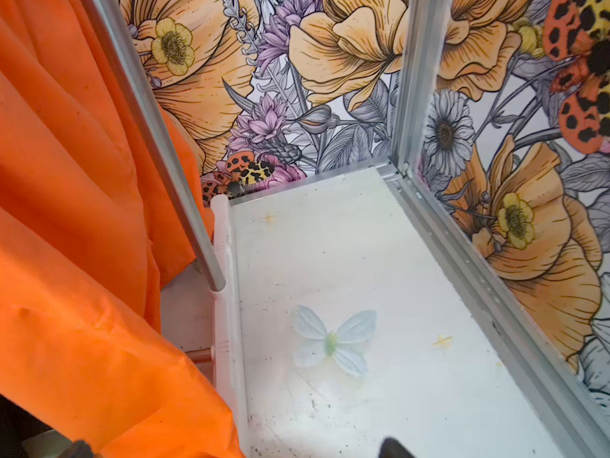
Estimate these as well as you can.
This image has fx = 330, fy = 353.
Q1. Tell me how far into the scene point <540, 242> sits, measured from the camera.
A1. 44.8 cm

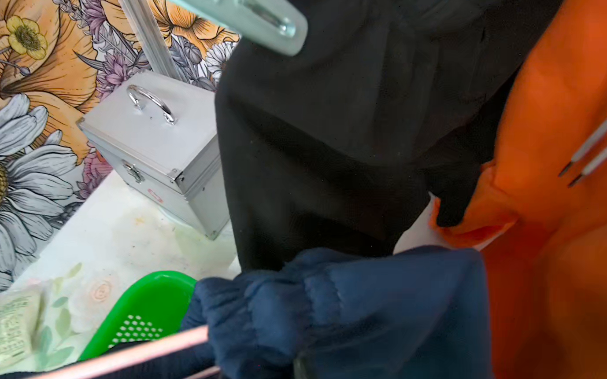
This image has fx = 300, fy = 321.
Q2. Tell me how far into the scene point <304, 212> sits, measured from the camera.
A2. 17.7 cm

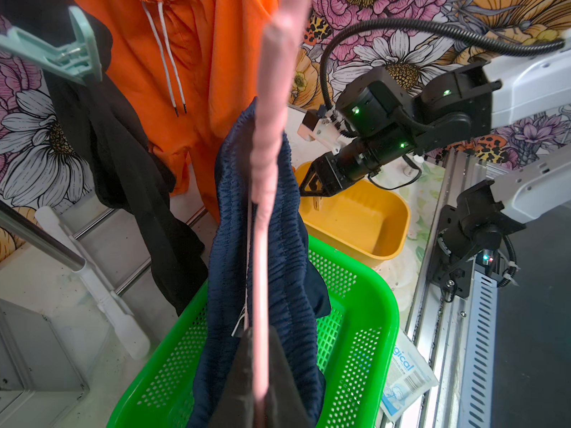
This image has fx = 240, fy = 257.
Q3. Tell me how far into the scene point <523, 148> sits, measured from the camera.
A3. 64.8 cm

